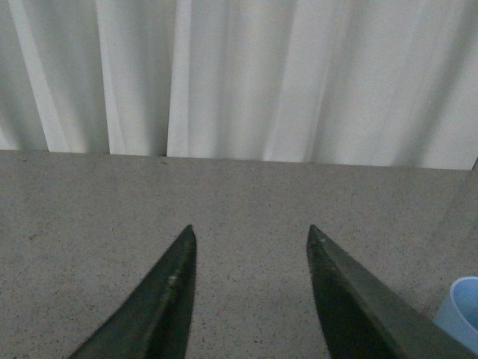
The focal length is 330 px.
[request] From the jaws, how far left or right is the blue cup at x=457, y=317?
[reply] right 20.9 cm
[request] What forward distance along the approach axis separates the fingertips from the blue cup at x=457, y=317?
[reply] 10.8 cm
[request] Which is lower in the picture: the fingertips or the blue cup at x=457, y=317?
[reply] the blue cup at x=457, y=317
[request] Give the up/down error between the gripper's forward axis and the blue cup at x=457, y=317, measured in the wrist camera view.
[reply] down 19.5 cm
